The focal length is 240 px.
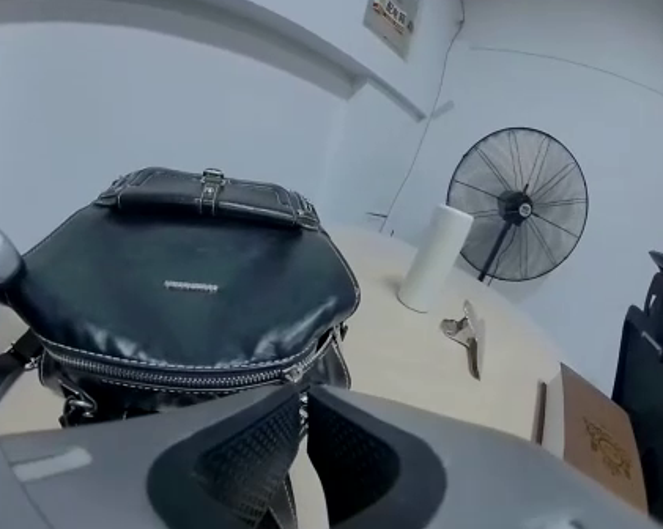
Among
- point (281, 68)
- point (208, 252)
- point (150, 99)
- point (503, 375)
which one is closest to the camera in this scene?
point (208, 252)

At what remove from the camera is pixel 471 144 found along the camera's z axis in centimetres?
130.2

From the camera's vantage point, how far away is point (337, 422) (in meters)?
0.08

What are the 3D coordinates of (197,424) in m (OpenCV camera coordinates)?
(-0.043, 0.052, 0.061)

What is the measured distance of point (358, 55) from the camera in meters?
0.93

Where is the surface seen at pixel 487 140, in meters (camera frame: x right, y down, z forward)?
(0.777, -0.607, 1.014)

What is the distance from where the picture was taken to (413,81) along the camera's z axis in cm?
121.5

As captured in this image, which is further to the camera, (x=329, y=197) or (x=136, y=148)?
(x=329, y=197)

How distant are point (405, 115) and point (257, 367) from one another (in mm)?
1694

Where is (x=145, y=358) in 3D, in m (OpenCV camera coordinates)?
(-0.098, 0.050, 0.099)

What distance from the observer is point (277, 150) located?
1.05 meters

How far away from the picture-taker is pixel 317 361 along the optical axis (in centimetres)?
15.3

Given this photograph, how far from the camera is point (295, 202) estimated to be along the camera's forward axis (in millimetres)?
281

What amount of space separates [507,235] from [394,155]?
845 mm

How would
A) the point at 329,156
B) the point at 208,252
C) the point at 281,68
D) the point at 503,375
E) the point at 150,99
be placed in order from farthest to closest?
the point at 329,156 > the point at 281,68 > the point at 150,99 > the point at 503,375 > the point at 208,252

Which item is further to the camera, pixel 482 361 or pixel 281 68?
pixel 281 68

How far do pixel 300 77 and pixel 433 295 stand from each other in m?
1.11

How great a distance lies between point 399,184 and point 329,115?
2.354ft

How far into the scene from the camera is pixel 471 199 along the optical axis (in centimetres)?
115.7

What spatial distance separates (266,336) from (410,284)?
0.30 metres

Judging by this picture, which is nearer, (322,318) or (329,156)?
(322,318)

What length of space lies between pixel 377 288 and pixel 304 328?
0.29m

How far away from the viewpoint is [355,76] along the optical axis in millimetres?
1093
